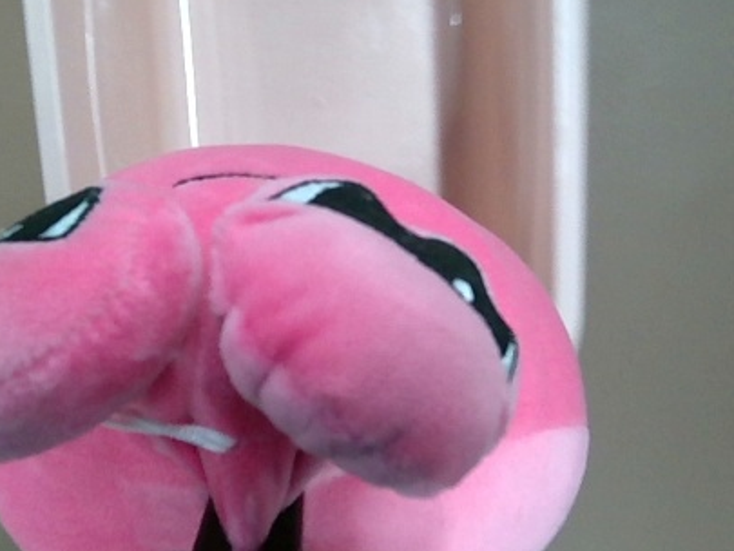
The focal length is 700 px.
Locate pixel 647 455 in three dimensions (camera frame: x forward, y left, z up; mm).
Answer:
(479, -185, -119)

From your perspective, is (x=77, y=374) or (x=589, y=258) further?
(x=589, y=258)

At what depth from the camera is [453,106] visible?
434mm

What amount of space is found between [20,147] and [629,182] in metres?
0.385

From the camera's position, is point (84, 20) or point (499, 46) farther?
point (499, 46)

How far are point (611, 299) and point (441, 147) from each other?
14.6 cm

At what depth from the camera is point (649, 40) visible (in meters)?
0.431

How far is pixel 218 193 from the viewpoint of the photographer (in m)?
0.141

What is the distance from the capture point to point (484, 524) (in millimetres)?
159

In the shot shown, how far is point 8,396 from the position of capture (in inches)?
4.01

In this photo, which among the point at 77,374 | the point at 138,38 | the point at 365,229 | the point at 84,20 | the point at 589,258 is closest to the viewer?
the point at 77,374

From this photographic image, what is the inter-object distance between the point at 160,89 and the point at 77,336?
13.65 inches

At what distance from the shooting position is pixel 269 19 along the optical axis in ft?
1.389

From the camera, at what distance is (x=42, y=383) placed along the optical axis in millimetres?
104

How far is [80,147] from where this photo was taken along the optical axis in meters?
0.320

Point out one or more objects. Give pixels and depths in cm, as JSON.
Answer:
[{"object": "toy", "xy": [269, 328], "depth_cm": 11.6}]

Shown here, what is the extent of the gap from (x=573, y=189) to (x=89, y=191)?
230 millimetres

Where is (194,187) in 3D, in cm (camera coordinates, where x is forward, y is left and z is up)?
(14.4, 3.6, 1.8)
